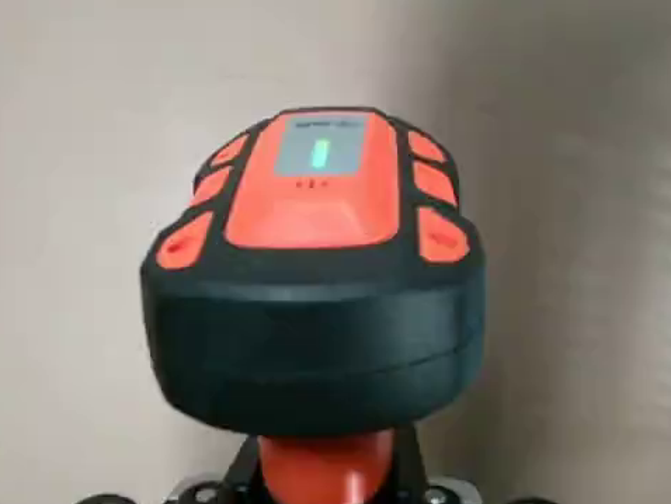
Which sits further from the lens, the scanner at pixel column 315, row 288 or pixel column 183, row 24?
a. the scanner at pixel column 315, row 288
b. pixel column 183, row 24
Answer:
b
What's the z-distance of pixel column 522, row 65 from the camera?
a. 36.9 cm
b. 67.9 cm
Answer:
a
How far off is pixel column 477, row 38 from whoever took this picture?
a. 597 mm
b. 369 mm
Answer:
b
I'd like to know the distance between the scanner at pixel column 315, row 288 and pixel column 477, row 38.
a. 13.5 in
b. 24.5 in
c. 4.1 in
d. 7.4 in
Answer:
a
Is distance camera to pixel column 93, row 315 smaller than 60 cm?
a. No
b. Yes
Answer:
b
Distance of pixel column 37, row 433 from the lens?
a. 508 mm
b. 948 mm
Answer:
a
